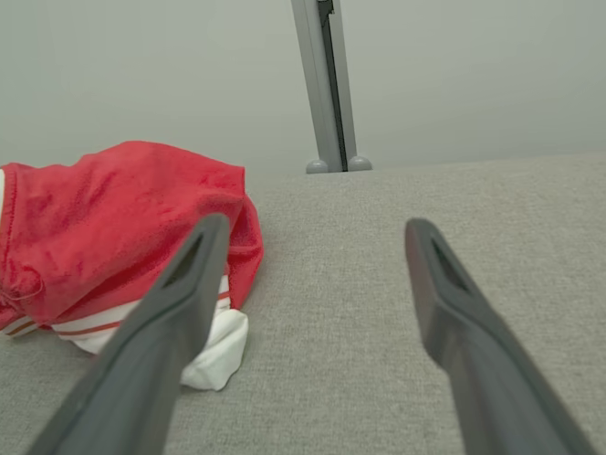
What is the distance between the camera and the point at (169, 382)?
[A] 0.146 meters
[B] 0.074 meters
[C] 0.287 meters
[B] 0.074 meters
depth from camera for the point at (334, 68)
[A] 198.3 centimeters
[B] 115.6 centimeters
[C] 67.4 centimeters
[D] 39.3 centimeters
[C] 67.4 centimeters
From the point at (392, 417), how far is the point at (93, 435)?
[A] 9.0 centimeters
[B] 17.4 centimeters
[B] 17.4 centimeters
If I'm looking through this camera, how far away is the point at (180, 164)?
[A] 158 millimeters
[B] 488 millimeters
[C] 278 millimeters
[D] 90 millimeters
[C] 278 millimeters
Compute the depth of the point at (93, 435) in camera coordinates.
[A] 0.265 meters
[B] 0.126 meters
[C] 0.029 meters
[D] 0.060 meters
[D] 0.060 meters
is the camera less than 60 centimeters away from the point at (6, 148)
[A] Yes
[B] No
[B] No
